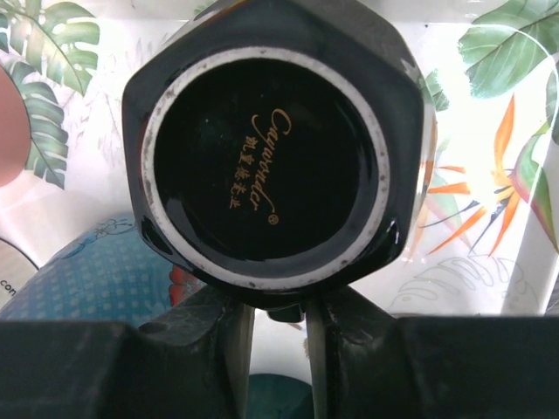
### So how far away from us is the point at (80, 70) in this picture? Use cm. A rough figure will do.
18 cm

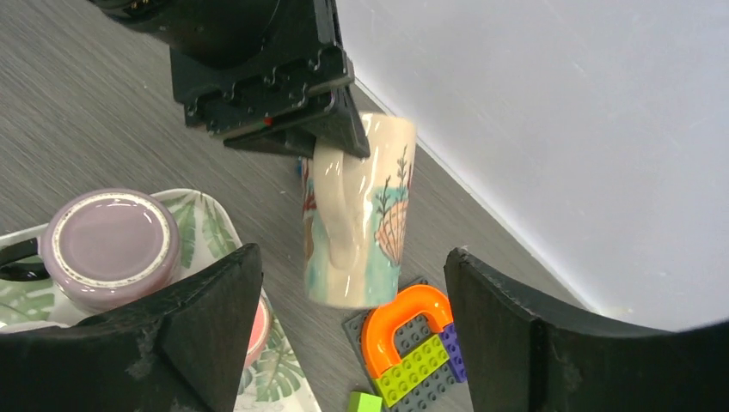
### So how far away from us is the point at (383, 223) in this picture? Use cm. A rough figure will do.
25 cm

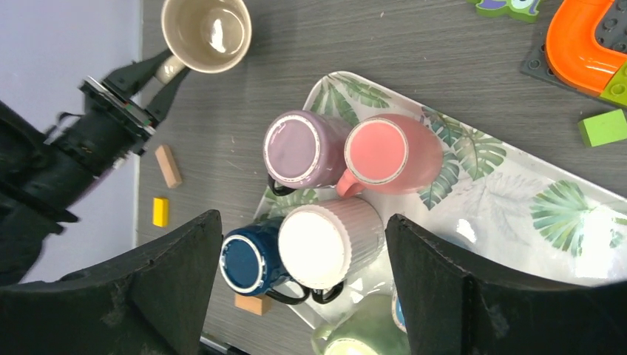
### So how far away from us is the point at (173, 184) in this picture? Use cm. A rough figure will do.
55 cm

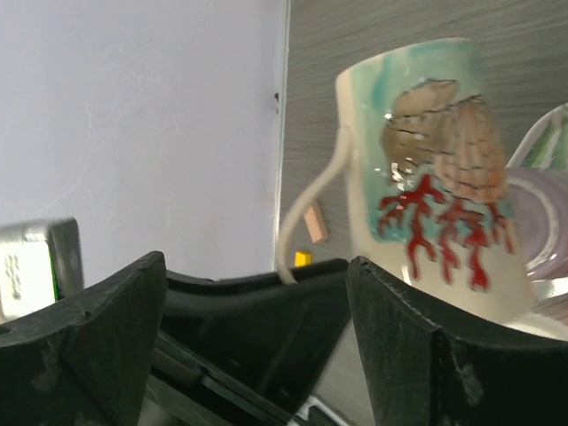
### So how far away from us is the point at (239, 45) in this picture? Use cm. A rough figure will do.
67 cm

